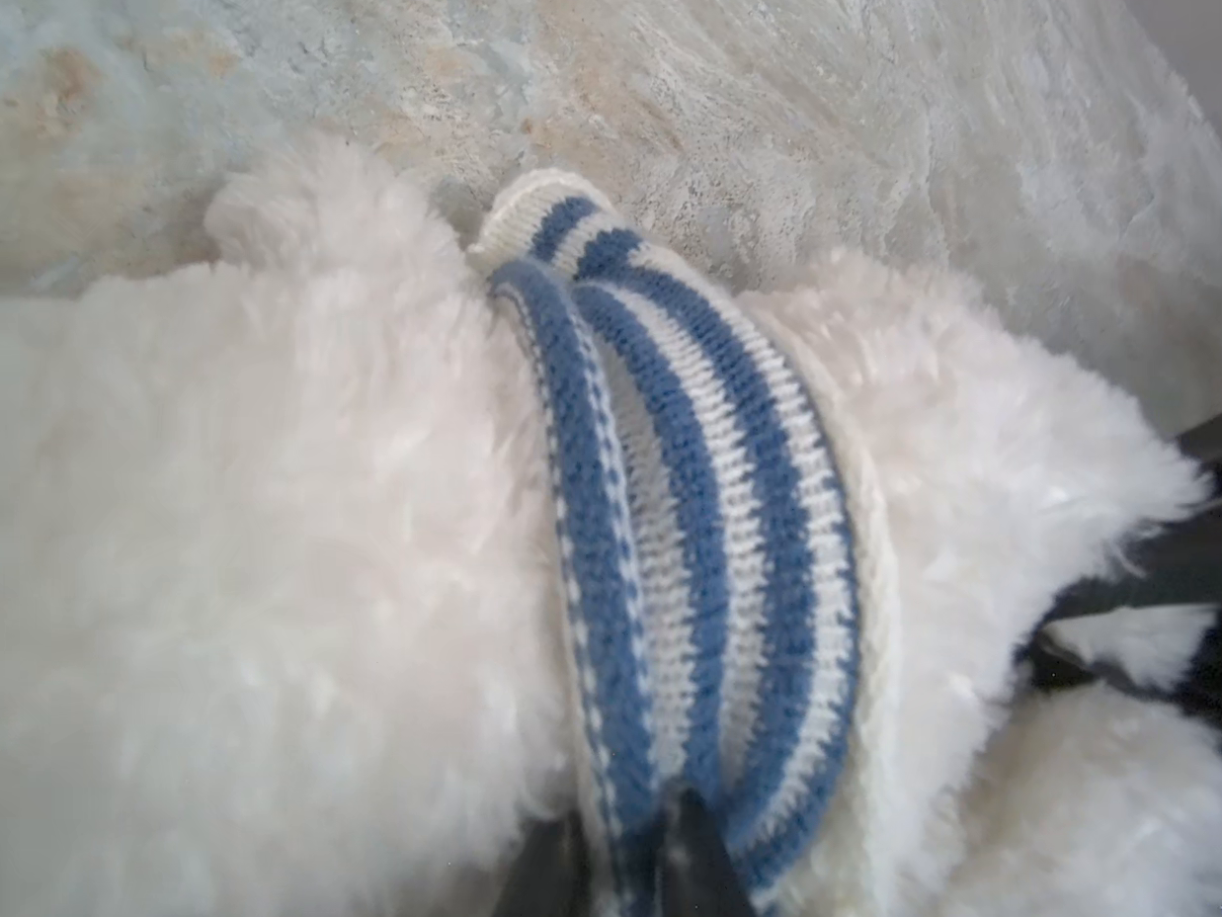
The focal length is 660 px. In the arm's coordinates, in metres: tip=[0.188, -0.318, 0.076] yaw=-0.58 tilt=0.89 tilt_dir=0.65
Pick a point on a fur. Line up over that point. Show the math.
Fur: pixel (134, 661)
Going straight down, the gripper lands at: (612, 823)
Gap right in the picture ≈ -0.059 m
Gap up in the picture ≈ 0.019 m
Picture right, in the arm's axes = (cos(yaw), sin(yaw)) = (cos(-0.58), sin(-0.58)) = (0.836, -0.548)
Picture up, in the arm's axes = (-sin(yaw), cos(yaw)) = (0.548, 0.836)
Move = gap right * picture right + gap up * picture up = -0.059 * (0.836, -0.548) + 0.019 * (0.548, 0.836) = (-0.039, 0.048) m
Goal = tip + move = (0.188, -0.318) + (-0.039, 0.048) = (0.149, -0.270) m
Distance to move = sqrt((-0.039)^2 + 0.048^2) = 0.062 m
Lined up before moving (within 0.02 m)? 0.062 >= 0.02, so no
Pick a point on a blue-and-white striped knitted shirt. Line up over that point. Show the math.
Blue-and-white striped knitted shirt: pixel (707, 545)
Going straight down, the gripper lands at: (612, 823)
Gap right in the picture ≈ 0.002 m
Gap up in the picture ≈ 0.033 m
Picture right, in the arm's axes = (cos(yaw), sin(yaw)) = (cos(-0.58), sin(-0.58)) = (0.836, -0.548)
Picture up, in the arm's axes = (-sin(yaw), cos(yaw)) = (0.548, 0.836)
Move = gap right * picture right + gap up * picture up = 0.002 * (0.836, -0.548) + 0.033 * (0.548, 0.836) = (0.020, 0.026) m
Goal = tip + move = (0.188, -0.318) + (0.020, 0.026) = (0.208, -0.292) m
Distance to move = sqrt(0.020^2 + 0.026^2) = 0.033 m
Lined up before moving (within 0.02 m)? 0.033 >= 0.02, so no
